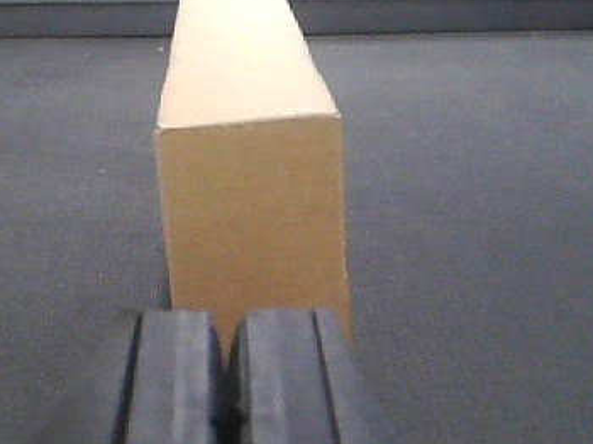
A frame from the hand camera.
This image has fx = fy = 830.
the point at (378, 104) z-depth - 0.748 m
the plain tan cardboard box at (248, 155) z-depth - 0.241 m
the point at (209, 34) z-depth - 0.352 m
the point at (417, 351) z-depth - 0.412 m
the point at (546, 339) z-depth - 0.426 m
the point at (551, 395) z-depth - 0.387 m
